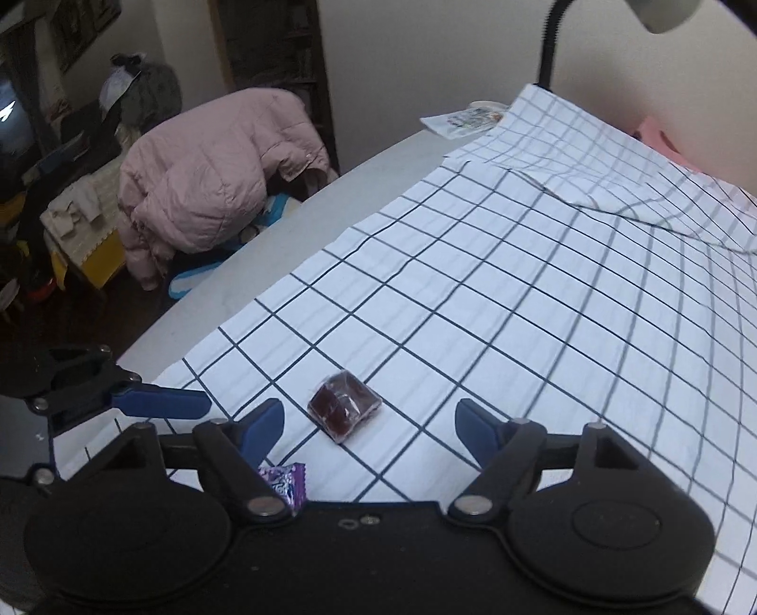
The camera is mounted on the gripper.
Toward the pink jacket at column 207, row 165, how far does the purple wrapper at column 283, row 482 need to go in each camera direction: left/right, up/down, forward/back? Give it in metres. left: 0.309 / up: 0.432 / forward: 0.477
which direction does the pink jacket at column 207, row 165 need to be dragged to reach the brown pack at column 343, row 409, right or left? right
with the brown pack at column 343, row 409 as reference, is the pink jacket at column 207, row 165 up or down in the image up
Is the brown pack at column 343, row 409 too wide for gripper fingers that max out at 0.02 m? yes
